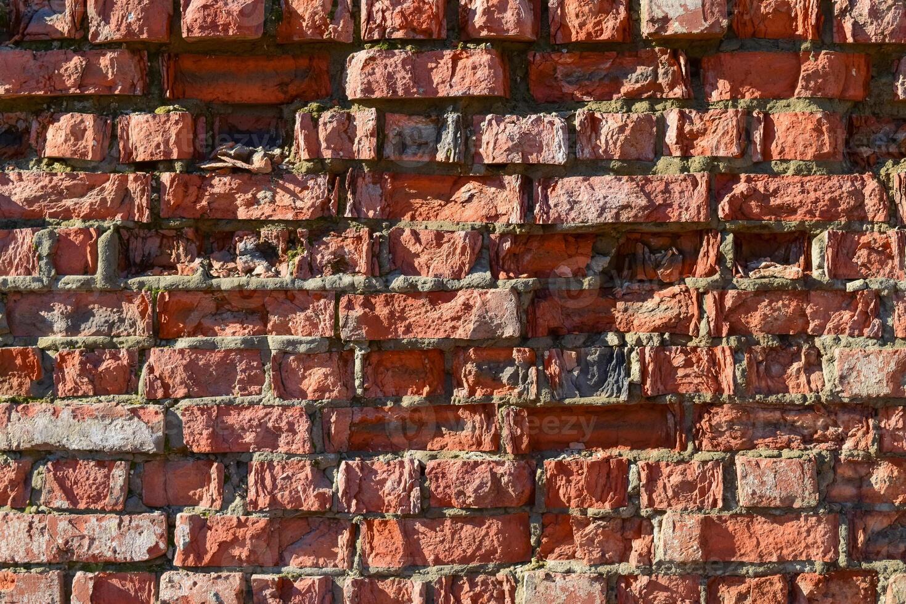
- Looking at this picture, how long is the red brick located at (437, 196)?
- About 0.25m.
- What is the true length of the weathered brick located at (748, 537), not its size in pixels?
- About 0.25m.
